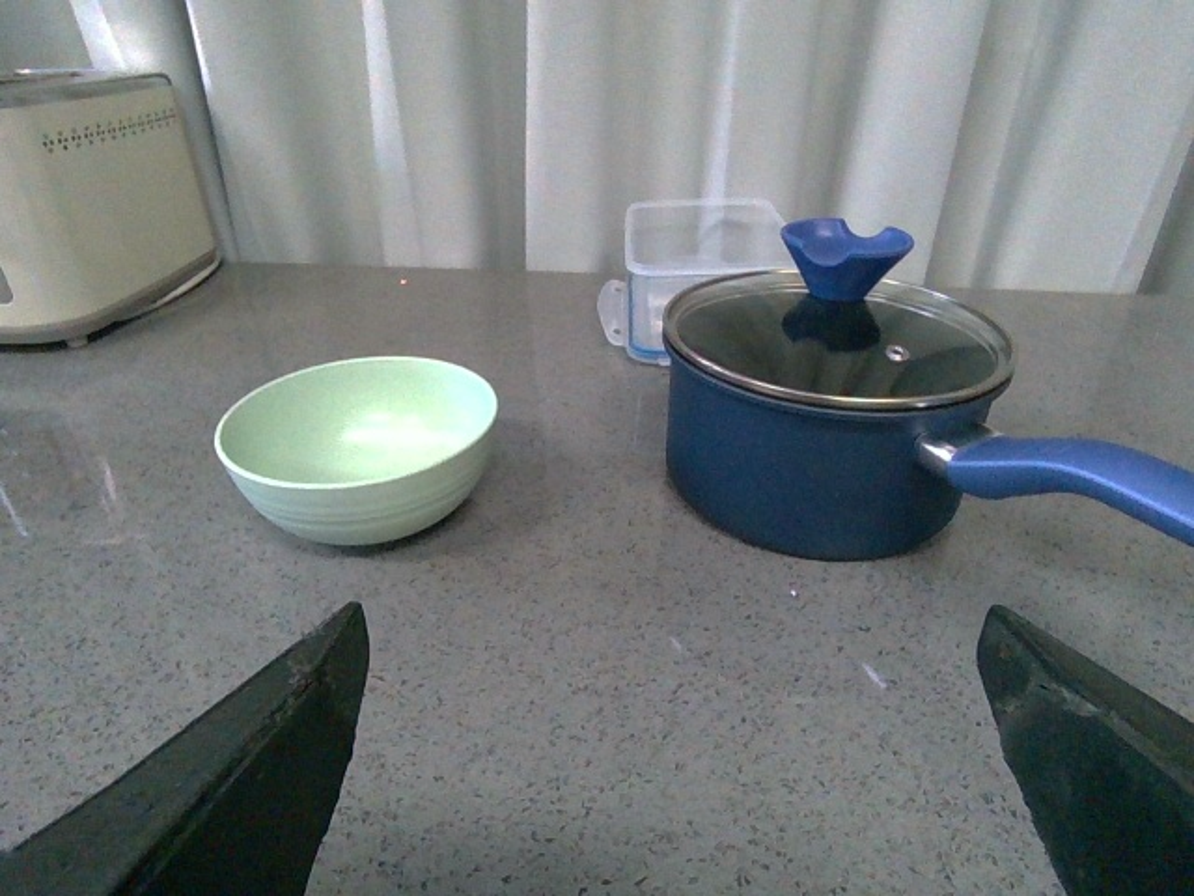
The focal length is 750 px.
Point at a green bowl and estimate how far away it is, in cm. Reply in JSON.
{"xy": [357, 448], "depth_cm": 41.8}
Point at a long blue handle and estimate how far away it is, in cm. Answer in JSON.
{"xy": [1073, 478], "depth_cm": 26.0}
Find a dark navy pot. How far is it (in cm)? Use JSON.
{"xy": [834, 434], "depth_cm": 31.1}
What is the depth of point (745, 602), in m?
0.33
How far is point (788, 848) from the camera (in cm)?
23.2
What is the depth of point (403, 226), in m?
0.73
